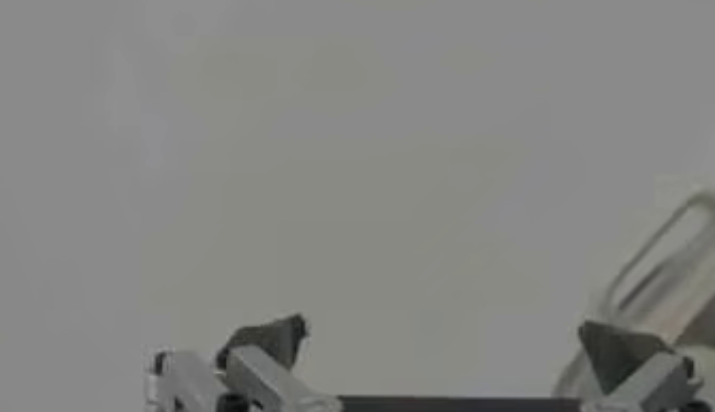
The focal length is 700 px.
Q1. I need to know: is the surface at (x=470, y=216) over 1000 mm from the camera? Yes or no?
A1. No

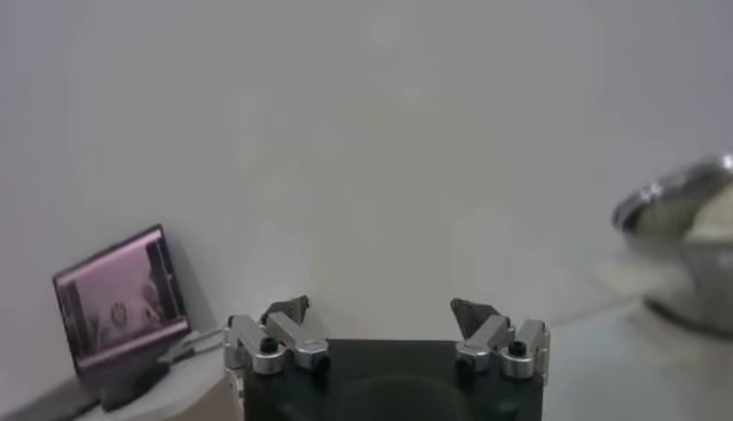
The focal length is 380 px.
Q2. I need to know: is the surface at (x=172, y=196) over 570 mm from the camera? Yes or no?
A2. Yes

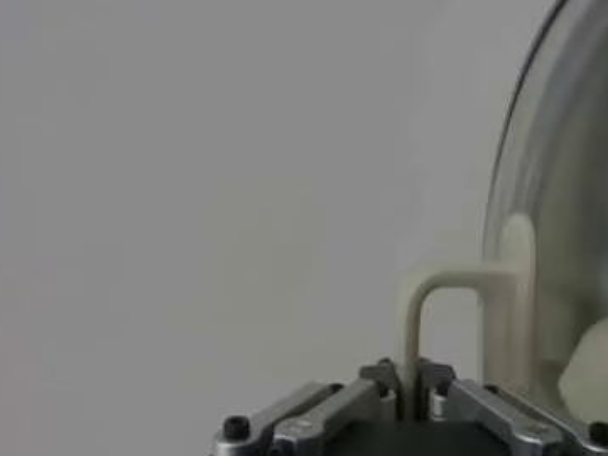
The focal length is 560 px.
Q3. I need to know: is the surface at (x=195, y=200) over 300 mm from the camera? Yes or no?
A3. Yes

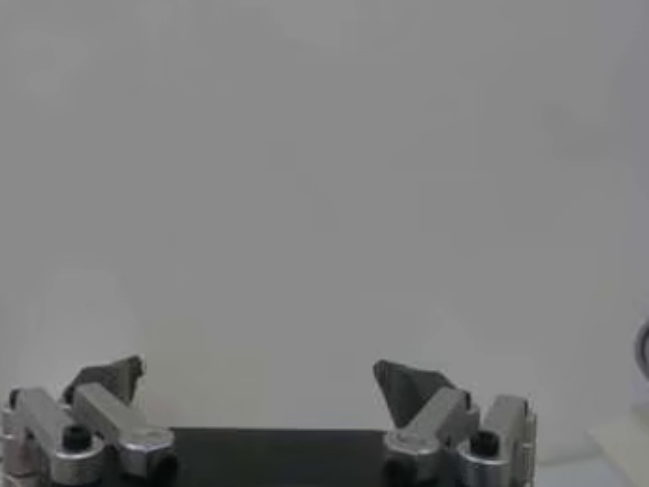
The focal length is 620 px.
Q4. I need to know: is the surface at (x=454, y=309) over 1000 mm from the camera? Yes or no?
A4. No

